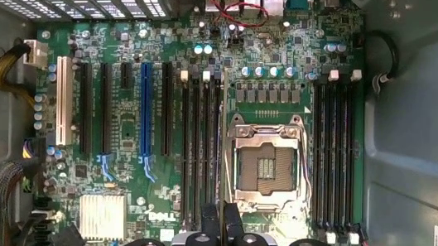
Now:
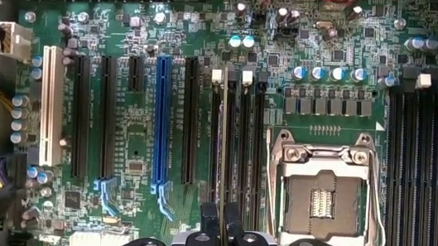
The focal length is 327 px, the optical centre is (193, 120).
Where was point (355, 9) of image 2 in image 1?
[284, 24]
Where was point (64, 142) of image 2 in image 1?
[74, 128]
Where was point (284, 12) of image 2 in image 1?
[233, 27]
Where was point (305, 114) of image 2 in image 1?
[252, 102]
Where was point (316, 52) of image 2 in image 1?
[259, 56]
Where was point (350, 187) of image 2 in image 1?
[286, 155]
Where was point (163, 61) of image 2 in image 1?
[145, 66]
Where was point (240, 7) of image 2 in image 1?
[201, 25]
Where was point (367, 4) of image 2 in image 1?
[295, 19]
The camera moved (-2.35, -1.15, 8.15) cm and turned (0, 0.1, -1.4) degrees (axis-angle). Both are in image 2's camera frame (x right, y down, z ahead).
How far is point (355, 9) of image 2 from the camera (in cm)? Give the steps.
Match in image 1: (284, 24)
Lens distortion: small
With the camera's turn undone = (284, 24) rotated by (0, -0.1, 1.4) degrees = (286, 26)
Shift in x = 286 - 355 = -69 px
Pixels from centre = 286 - 193 = 93 px
Depth = (focal length × move right - pixels from centre × move ahead) / shift = (327 × (-2.35) - 93 × 8.15) / (-69) = (-768.45 - 757.95) / (-69) = -1526.4 / (-69) = 22.1 cm
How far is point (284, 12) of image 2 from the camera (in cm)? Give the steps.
Match in image 1: (233, 27)
Lens distortion: small
With the camera's turn undone = (233, 27) rotated by (0, -0.1, 1.4) degrees = (235, 28)
Shift in x = 235 - 284 = -49 px
Pixels from centre = 235 - 193 = 42 px
Depth = (focal length × move right - pixels from centre × move ahead) / shift = (327 × (-2.35) - 42 × 8.15) / (-49) = (-768.45 - 342.3) / (-49) = -1110.75 / (-49) = 22.7 cm
